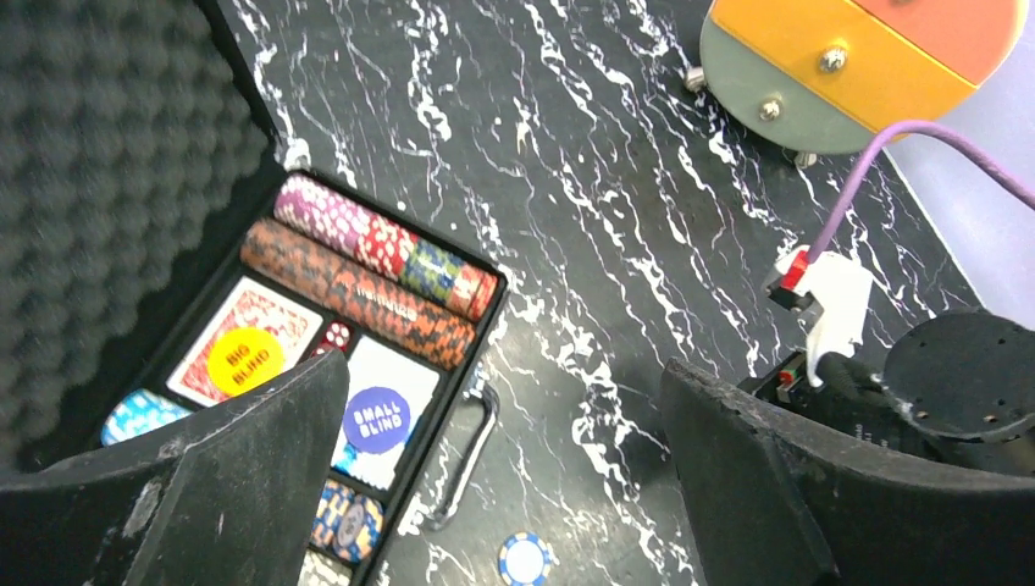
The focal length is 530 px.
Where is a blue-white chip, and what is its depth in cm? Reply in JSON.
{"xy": [526, 554], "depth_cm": 40.0}
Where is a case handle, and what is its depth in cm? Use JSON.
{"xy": [480, 391], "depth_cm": 40.4}
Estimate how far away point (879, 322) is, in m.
0.565
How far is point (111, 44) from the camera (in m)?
0.258
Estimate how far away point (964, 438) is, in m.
0.213
